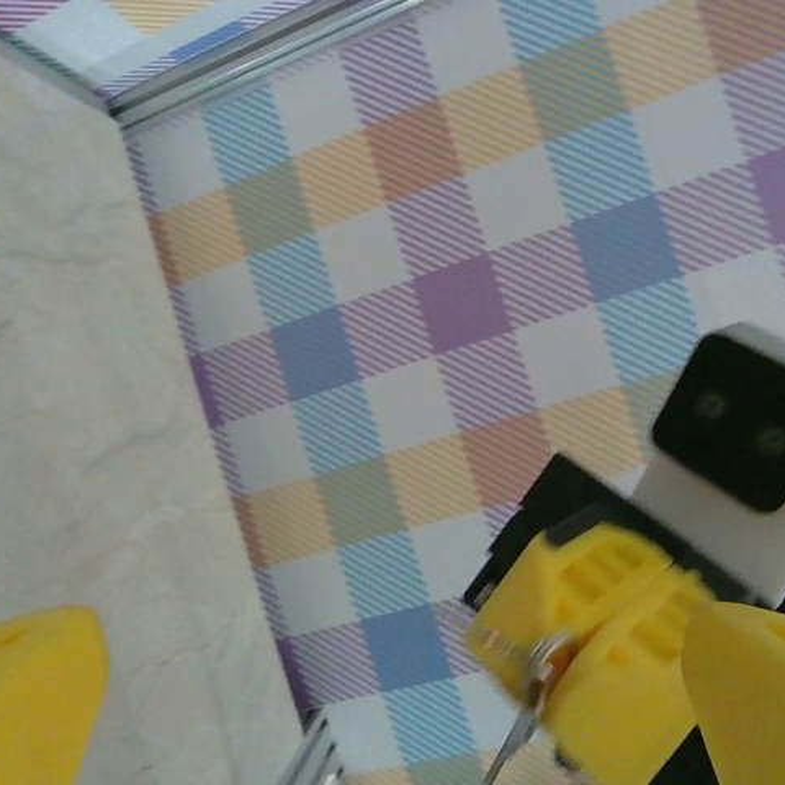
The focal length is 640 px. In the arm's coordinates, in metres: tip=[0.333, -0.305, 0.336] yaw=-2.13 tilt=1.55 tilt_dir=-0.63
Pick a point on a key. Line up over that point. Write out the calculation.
Key: at (529, 689)
Spot straight below the gripper: left of the image
Offset right in the image ≈ 0.045 m
Offset up in the image ≈ 0.017 m
Image right, in the arm's axes = (cos(yaw), sin(yaw)) = (cos(-2.13), sin(-2.13)) = (-0.531, -0.848)
Image up, in the arm's axes = (-sin(yaw), cos(yaw)) = (0.848, -0.531)
Move = offset right × image right + offset up × image up = 0.045 × (-0.531, -0.848) + 0.017 × (0.848, -0.531) = (-0.009, -0.047) m
New position = tip + move = (0.333, -0.305) + (-0.009, -0.047) = (0.324, -0.352) m
Distance to move = √((-0.009)² + (-0.047)²) = 0.048 m
Lined up to begin with (within 0.02 m)? 0.048 ≥ 0.02, so no
